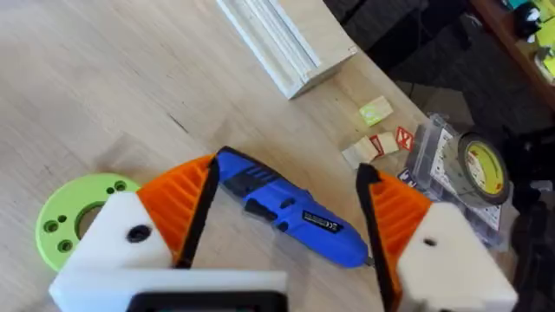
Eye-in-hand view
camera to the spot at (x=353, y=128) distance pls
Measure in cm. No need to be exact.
46 centimeters.

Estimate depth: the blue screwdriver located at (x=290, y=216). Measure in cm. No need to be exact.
32 centimeters or so.

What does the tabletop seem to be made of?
Wood

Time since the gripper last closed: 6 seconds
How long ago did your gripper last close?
My gripper last closed 6 seconds ago.

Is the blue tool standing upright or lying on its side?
The blue tool is lying on its side on the table.

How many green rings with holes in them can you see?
Just one.

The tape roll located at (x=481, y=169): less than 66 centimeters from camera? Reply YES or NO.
YES

